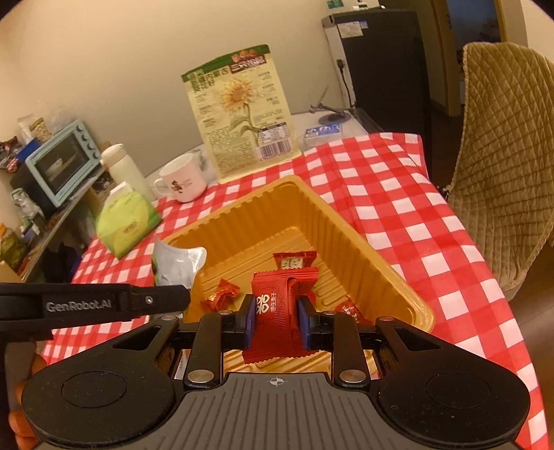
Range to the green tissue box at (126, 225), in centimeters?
46.5 centimeters

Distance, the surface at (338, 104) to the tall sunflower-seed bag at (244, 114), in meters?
0.774 meters

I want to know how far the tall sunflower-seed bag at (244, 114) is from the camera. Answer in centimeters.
48.6 centimeters

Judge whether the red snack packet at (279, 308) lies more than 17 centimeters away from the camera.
No

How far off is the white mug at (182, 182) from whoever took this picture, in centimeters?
50.2 centimeters

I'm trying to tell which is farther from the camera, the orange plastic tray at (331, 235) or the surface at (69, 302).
The orange plastic tray at (331, 235)

